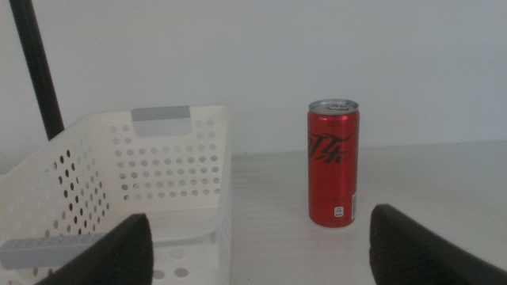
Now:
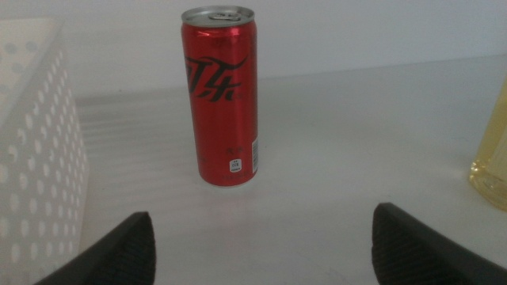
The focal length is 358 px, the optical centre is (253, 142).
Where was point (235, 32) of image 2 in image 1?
[345, 118]
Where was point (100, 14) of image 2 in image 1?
[240, 96]
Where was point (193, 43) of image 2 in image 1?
[315, 124]
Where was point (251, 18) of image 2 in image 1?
[356, 108]
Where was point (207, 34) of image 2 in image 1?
[325, 119]
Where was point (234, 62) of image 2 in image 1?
[343, 137]
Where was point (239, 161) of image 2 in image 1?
[342, 208]
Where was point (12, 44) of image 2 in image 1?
[197, 120]
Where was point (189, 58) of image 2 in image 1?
[312, 133]
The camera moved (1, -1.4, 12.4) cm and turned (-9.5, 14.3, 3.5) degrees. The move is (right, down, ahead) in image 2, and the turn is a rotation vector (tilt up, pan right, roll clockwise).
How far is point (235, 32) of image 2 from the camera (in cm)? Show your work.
Same point in image 1: (345, 118)
Lens distortion: small
Corrected for the turn = (345, 118) rotated by (9.5, -14.3, -3.5) degrees = (251, 56)
Shift in y = 56 - 32 = 24 px
Pixels from centre = 56 - 142 = -86 px
Depth = (focal length * move down - pixels from centre * move ahead) / shift = (358 * (-1.4) - (-86) * 12.4) / 24 = (-501.2 - (-1066.4)) / 24 = 565.2 / 24 = 23.6 cm
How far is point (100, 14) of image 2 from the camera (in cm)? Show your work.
Same point in image 1: (240, 96)
Lens distortion: small
Corrected for the turn = (240, 96) rotated by (9.5, -14.3, -3.5) degrees = (140, 34)
Shift in x = 140 - 100 = 40 px
Pixels from centre = 140 - 253 = -113 px
Depth = (focal length * move right - pixels from centre * move ahead) / shift = (358 * 1 - (-113) * 12.4) / 40 = (358 - (-1401.2)) / 40 = 1759.2 / 40 = 44.0 cm
